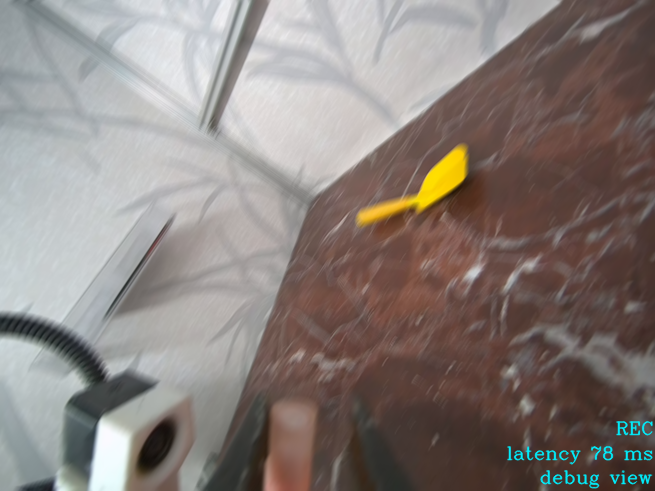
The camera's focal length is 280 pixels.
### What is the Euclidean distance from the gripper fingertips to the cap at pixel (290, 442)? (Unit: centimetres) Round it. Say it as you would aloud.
one centimetre

